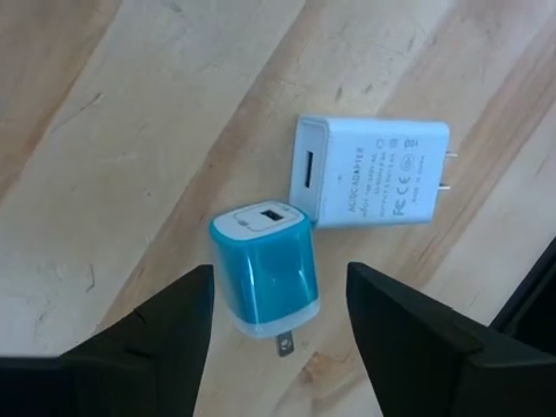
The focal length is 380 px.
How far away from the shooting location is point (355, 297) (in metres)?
0.100

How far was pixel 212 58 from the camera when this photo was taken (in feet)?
0.370

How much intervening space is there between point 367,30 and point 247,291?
96 millimetres

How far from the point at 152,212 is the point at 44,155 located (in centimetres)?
3.5

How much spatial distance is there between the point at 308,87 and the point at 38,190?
9.1 centimetres

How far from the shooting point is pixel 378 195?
125 millimetres

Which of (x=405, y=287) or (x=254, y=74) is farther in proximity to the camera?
(x=254, y=74)

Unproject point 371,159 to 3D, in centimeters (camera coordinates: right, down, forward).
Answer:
(2.9, -1.5, 12.0)

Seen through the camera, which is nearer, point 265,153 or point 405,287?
point 405,287

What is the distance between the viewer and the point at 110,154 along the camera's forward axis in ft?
0.357

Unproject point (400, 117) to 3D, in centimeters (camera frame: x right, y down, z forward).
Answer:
(4.6, -3.5, 14.8)

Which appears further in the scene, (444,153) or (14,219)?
(444,153)

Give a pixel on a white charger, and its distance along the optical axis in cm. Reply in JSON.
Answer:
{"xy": [367, 172], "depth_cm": 12.1}

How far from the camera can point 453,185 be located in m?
0.171

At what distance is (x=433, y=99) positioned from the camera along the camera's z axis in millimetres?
152

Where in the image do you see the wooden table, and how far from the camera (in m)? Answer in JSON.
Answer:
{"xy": [26, 174], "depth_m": 0.101}

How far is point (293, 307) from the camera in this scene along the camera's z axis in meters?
0.117

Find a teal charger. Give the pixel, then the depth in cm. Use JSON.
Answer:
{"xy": [263, 269], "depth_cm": 10.9}

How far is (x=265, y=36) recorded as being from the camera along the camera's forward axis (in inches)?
4.62

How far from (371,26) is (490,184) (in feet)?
0.317
